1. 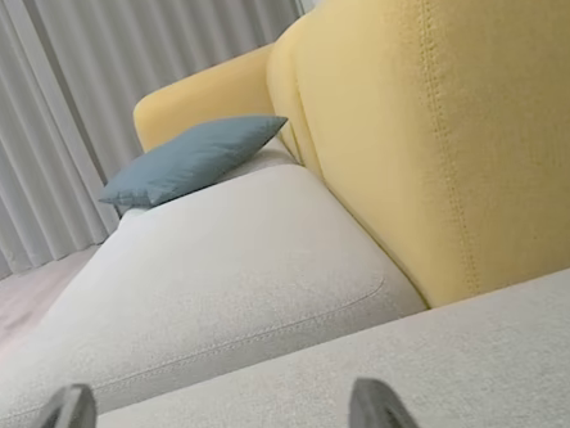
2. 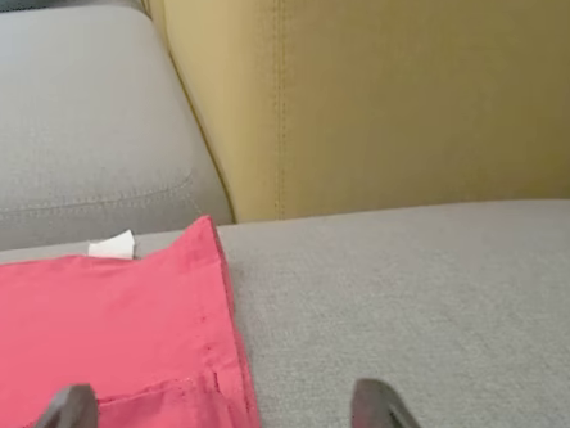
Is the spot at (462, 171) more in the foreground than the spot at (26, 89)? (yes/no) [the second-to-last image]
Yes
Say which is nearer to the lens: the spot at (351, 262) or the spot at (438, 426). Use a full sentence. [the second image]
Checking the spot at (351, 262) against the spot at (438, 426), the one with less depth is the spot at (438, 426).
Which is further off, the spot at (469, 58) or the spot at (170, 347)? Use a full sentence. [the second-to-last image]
As for the spot at (469, 58) and the spot at (170, 347), the farther away is the spot at (170, 347).
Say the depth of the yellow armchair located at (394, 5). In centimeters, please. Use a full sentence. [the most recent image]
The yellow armchair located at (394, 5) appears at a camera distance of 49.7 cm.
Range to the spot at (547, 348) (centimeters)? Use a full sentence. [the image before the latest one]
Looking through the camera, the spot at (547, 348) is about 36.9 cm away.
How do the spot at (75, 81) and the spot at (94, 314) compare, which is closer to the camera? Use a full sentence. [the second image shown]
When the spot at (75, 81) and the spot at (94, 314) are compared by distance to the camera, the closer is the spot at (94, 314).
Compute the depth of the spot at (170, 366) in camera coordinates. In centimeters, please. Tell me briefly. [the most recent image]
The spot at (170, 366) is at a depth of 25.5 cm.
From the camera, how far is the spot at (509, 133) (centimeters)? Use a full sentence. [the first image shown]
The distance from the camera to the spot at (509, 133) is 58.0 cm.
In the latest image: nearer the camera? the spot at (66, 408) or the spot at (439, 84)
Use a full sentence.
Comparing the spot at (66, 408) and the spot at (439, 84), the smaller distance from the camera belongs to the spot at (66, 408).
